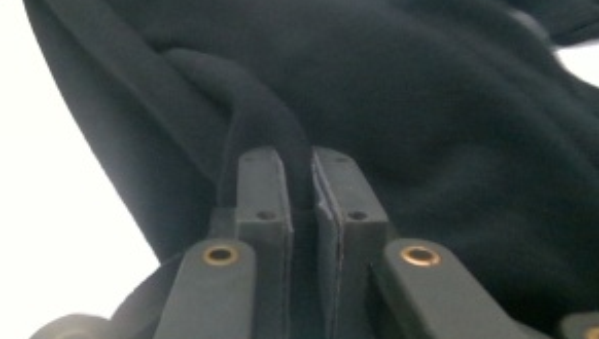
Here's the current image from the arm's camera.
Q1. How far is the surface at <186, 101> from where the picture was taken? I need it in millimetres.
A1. 141 mm.

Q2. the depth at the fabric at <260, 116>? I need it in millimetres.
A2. 129 mm.

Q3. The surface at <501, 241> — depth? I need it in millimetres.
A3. 118 mm.

